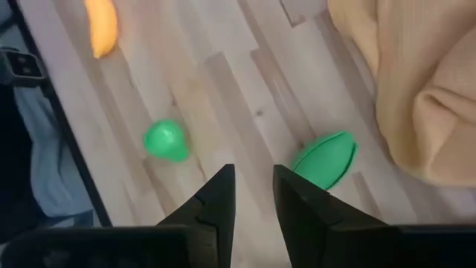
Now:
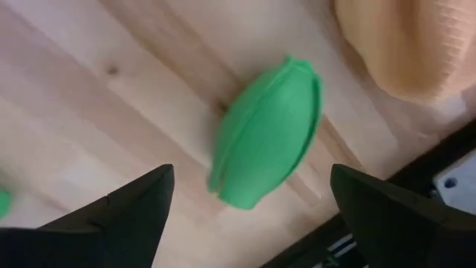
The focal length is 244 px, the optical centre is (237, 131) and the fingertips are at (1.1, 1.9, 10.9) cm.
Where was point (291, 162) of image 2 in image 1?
[328, 182]
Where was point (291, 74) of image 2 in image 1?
[340, 136]
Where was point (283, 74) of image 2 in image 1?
[336, 135]
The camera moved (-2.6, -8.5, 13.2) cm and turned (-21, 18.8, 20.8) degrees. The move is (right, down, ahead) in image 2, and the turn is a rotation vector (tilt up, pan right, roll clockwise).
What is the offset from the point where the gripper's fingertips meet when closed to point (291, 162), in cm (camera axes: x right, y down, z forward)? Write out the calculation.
Match in image 1: (328, 182)
Lens distortion: small
Without the rotation = (328, 182) rotated by (21, -18.8, -20.8) degrees = (241, 73)
Shift in y = 73 - 162 = -89 px
Pixels from centre = 73 - 131 = -58 px
Depth = (focal length * move down - pixels from centre * move ahead) / shift = (244 * (-8.5) - (-58) * 13.2) / (-89) = (-2074 - (-765.6)) / (-89) = -1308.4 / (-89) = 14.7 cm
Right of the camera = (x - centre x) * depth / focal length = (291 - 237) * 14.7 / 244 = 3.3 cm
Down from the camera = (y - centre y) * depth / focal length = (162 - 131) * 14.7 / 244 = 1.9 cm
Offset = (right, down, depth) - fingertips = (3.3, 1.9, 14.7) - (1.1, 1.9, 10.9) = (2.2, 0.0, 3.8) cm
Would the fingertips close on that exact spot? no
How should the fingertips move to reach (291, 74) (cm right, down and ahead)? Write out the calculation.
Match in image 1: (340, 136)
Lens distortion: small
Without the rotation = (340, 136) rotated by (21, -18.8, -20.8) degrees = (239, 24)
Shift in x = 239 - 291 = -52 px
Pixels from centre = 239 - 237 = 2 px
Depth = (focal length * move right - pixels from centre * move ahead) / shift = (244 * (-2.6) - 2 * 13.2) / (-52) = (-634.4 - 26.4) / (-52) = -660.8 / (-52) = 12.7 cm
Right of the camera = (x - centre x) * depth / focal length = (291 - 237) * 12.7 / 244 = 2.8 cm
Down from the camera = (y - centre y) * depth / focal length = (74 - 131) * 12.7 / 244 = -3.0 cm
Offset = (right, down, depth) - fingertips = (2.8, -3.0, 12.7) - (1.1, 1.9, 10.9) = (1.7, -4.9, 1.8) cm
Would the fingertips close on that exact spot? no
